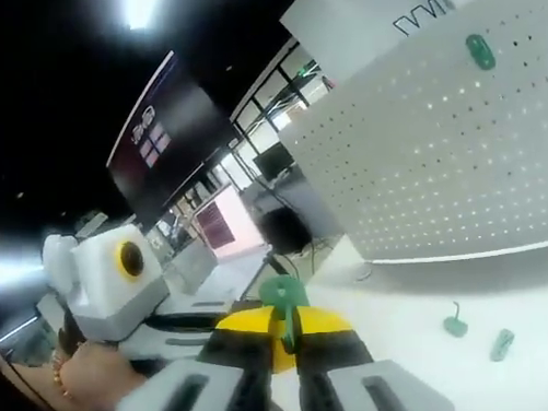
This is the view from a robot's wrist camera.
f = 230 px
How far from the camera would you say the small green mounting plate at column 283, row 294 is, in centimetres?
13.0 cm
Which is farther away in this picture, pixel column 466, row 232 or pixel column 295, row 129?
Pixel column 295, row 129
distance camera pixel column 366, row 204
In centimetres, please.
41.4 cm
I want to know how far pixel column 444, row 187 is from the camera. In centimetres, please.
27.9 cm
